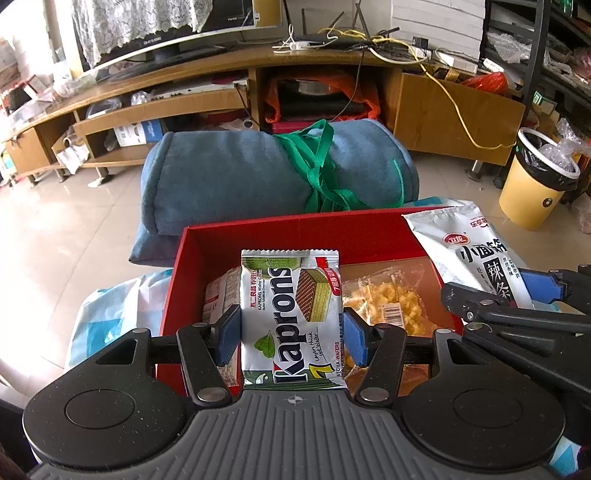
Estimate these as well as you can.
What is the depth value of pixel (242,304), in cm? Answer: 14 cm
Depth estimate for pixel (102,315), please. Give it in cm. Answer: 26 cm
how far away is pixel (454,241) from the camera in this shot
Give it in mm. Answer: 153 mm
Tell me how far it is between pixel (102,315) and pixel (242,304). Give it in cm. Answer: 24 cm
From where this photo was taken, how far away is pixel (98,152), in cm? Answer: 83 cm
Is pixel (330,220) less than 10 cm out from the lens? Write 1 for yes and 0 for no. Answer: 0
